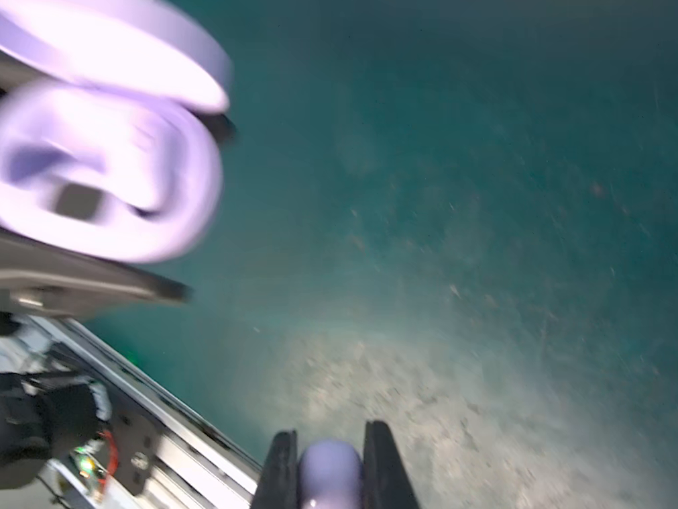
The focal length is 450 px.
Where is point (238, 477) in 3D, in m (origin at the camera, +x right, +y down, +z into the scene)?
(-0.091, 0.182, 0.424)

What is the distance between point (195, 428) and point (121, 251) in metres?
0.389

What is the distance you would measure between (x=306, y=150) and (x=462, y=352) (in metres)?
0.203

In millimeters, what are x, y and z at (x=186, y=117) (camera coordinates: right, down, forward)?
(-36, -30, 101)

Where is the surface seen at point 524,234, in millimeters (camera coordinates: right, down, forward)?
(129, -15, 326)

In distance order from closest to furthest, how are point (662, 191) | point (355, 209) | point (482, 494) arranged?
1. point (662, 191)
2. point (482, 494)
3. point (355, 209)

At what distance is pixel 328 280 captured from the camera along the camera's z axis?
0.389 m

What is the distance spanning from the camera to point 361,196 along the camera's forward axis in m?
0.378

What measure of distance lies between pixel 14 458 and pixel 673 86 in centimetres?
56.7

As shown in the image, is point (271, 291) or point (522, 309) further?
point (271, 291)

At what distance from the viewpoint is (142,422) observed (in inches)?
18.26

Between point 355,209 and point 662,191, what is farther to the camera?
point 355,209

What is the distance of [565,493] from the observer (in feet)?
1.036

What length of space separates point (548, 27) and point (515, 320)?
0.197 metres

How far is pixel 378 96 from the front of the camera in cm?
37.3

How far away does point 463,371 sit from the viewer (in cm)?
34.2

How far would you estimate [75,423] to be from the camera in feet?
1.476

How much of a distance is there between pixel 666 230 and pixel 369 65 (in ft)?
0.786

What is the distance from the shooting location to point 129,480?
467 millimetres

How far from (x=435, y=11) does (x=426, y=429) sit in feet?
0.996

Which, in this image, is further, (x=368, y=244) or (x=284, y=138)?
(x=284, y=138)

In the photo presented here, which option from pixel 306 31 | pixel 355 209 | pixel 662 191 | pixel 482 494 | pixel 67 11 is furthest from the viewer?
pixel 306 31

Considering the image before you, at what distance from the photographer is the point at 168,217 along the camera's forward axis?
0.331 ft
